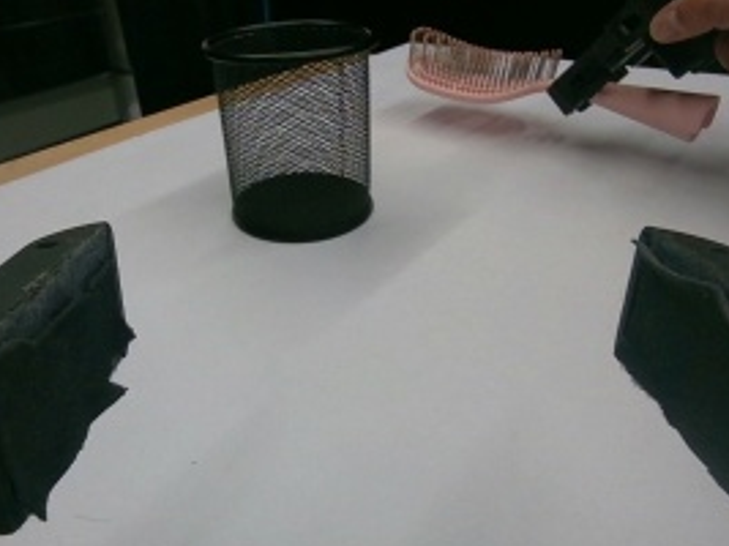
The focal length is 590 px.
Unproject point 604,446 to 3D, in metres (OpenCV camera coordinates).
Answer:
(0.082, 0.059, 0.207)

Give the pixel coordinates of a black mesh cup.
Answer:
(293, 126)

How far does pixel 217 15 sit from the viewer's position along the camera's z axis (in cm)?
249.5

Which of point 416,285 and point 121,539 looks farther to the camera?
point 416,285

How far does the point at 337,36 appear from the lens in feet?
1.090

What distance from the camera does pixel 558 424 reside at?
215mm

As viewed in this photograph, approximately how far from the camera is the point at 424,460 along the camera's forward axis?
0.659 feet

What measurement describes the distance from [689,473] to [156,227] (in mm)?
285

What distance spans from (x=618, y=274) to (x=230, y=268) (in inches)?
7.61

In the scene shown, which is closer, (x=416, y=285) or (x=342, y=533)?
(x=342, y=533)

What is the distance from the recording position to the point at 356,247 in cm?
32.1

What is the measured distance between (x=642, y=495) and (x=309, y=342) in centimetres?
13.4

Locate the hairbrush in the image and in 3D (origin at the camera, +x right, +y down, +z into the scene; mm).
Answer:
(476, 66), at (84, -157, 459)

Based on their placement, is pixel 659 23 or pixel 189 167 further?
pixel 189 167

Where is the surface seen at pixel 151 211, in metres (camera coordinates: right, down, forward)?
(-0.133, -0.038, 0.361)

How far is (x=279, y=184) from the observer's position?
1.007ft

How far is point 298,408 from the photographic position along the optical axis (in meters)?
0.220

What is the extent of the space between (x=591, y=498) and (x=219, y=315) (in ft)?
0.551

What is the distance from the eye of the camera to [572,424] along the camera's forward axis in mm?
215
